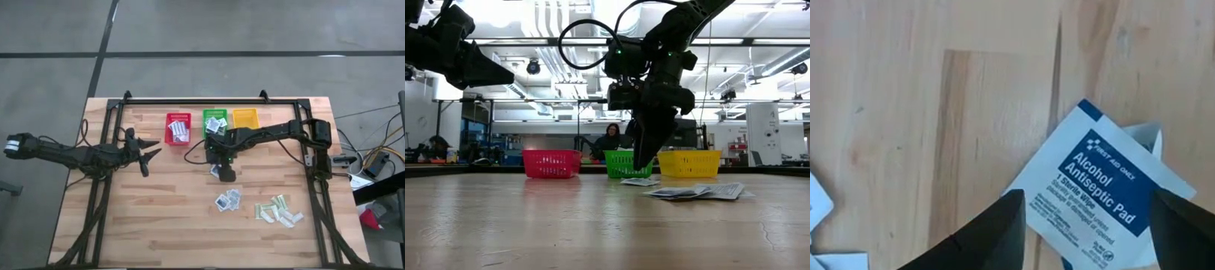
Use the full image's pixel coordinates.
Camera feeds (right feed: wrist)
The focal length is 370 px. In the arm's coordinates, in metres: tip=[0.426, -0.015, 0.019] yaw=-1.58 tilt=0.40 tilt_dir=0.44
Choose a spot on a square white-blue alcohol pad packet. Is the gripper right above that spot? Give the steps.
Square white-blue alcohol pad packet: pixel (1098, 197)
Where the gripper would land: (1099, 201)
Gap right in the picture ≈ -0.001 m
Gap up in the picture ≈ 0.002 m
Picture right, in the arm's axes = (cos(yaw), sin(yaw)) = (cos(-1.58), sin(-1.58)) = (-0.009, -1.000)
Picture up, in the arm's axes = (-sin(yaw), cos(yaw)) = (1.000, -0.009)
Move = gap right · picture right + gap up · picture up = -0.001 · (-0.009, -1.000) + 0.002 · (1.000, -0.009) = (0.002, 0.001) m
New position = tip + move = (0.426, -0.015) + (0.002, 0.001) = (0.428, -0.014) m
Length of the move = √(0.002² + 0.001²) = 0.002 m
Lined up (within 0.02 m)? 0.002 < 0.02, so yes
